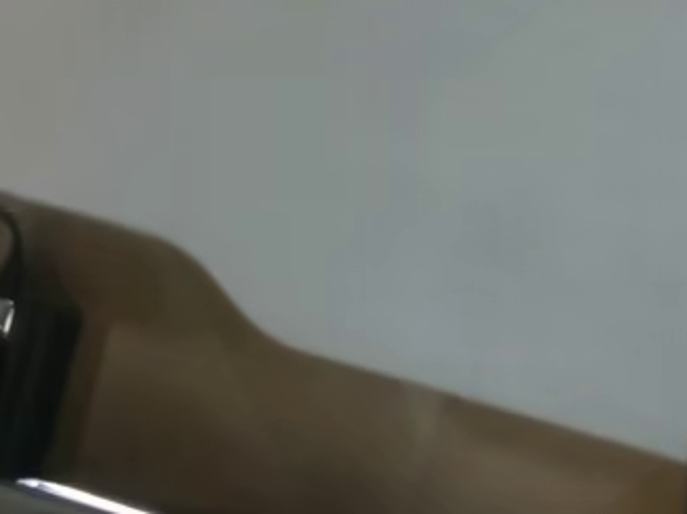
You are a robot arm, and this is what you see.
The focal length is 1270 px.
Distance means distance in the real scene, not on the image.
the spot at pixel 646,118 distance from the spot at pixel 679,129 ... 0.012 m
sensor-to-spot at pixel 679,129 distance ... 0.434 m
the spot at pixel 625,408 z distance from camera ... 0.424 m
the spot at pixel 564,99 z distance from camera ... 0.442 m
